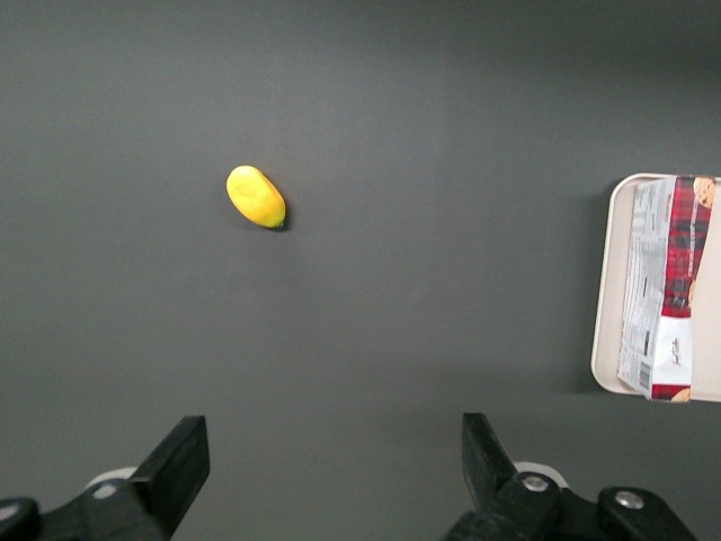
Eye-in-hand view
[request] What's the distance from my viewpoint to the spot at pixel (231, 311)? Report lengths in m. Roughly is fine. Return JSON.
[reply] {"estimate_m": 0.58}
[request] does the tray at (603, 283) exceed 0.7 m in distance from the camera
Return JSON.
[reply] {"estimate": false}
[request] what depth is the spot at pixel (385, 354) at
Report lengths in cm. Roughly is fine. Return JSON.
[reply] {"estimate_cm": 57}
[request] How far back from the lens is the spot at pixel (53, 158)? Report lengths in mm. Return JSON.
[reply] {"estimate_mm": 584}
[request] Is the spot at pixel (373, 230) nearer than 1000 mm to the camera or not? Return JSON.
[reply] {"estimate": true}
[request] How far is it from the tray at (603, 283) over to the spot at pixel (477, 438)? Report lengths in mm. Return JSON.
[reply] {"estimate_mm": 492}
